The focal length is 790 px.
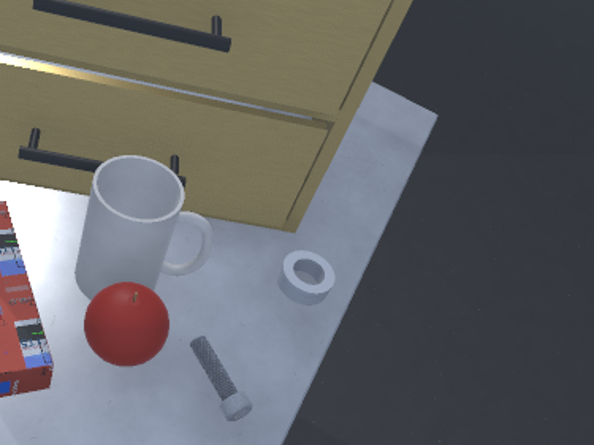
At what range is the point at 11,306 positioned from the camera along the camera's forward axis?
601 mm

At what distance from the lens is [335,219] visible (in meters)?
0.85

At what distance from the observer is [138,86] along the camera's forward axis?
0.66 metres

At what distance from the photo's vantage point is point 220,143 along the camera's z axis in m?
0.71

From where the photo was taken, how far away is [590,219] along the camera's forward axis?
8.440 ft

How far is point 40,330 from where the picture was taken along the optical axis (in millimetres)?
595

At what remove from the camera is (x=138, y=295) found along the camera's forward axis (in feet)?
2.02
